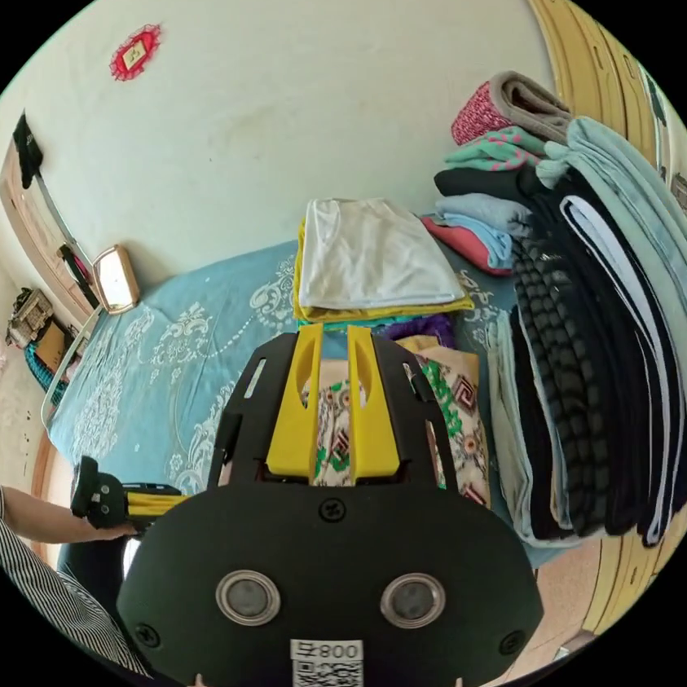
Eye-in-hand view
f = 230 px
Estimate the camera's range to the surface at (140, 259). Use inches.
36.9 in
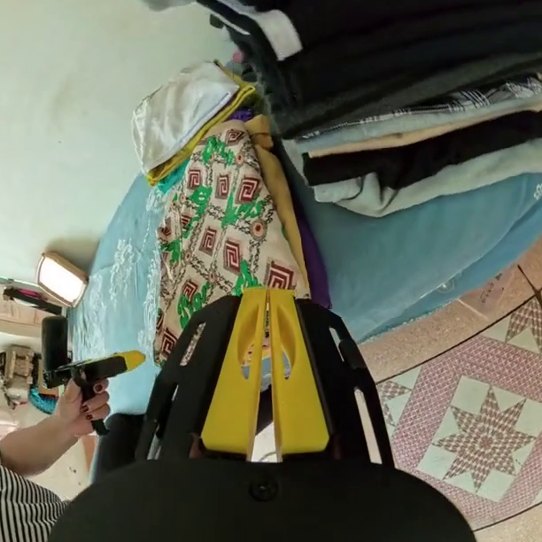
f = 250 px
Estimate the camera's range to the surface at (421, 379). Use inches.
26.7 in
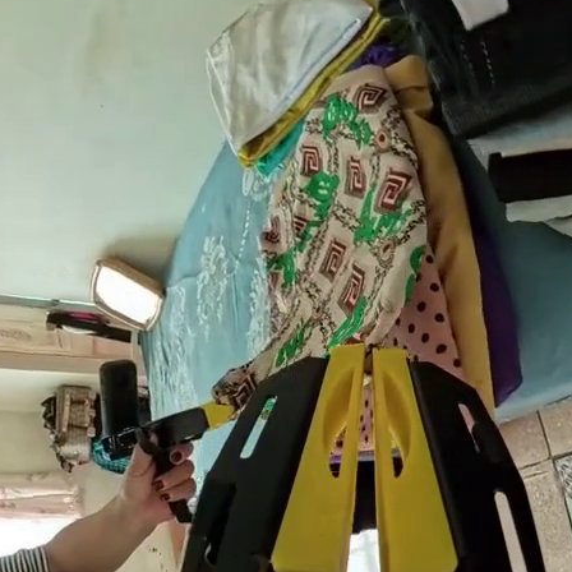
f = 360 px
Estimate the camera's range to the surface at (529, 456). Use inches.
26.5 in
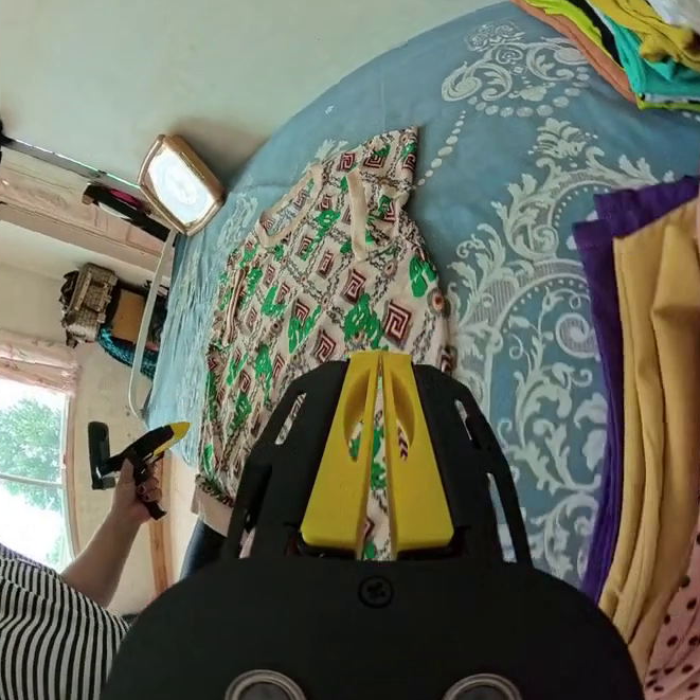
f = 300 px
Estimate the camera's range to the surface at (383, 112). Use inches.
18.4 in
